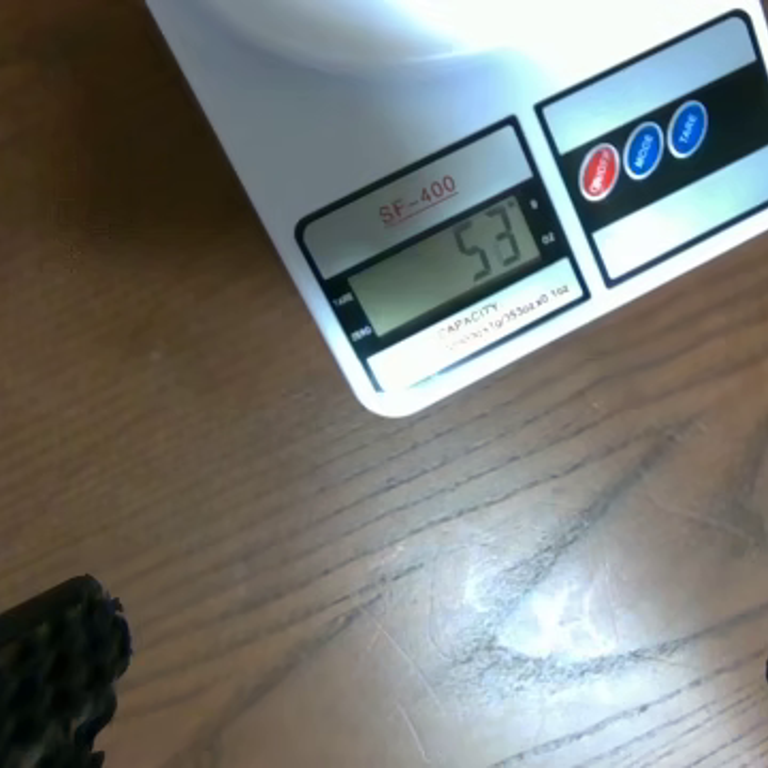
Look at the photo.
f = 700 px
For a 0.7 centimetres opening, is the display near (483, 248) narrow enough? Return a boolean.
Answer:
False
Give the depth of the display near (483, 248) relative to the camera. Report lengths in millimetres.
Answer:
192
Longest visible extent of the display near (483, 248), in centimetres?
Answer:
5.1
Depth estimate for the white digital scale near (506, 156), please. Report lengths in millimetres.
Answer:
188
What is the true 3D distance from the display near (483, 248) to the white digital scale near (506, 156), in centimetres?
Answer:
2.5
